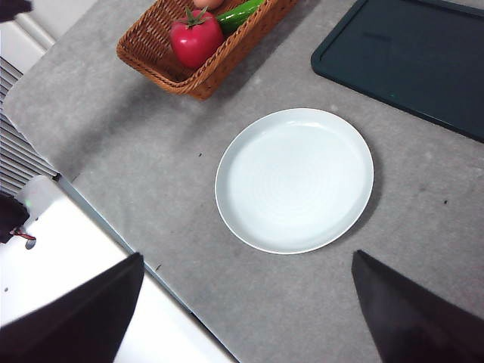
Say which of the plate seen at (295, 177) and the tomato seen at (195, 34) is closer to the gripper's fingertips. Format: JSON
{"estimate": "plate"}
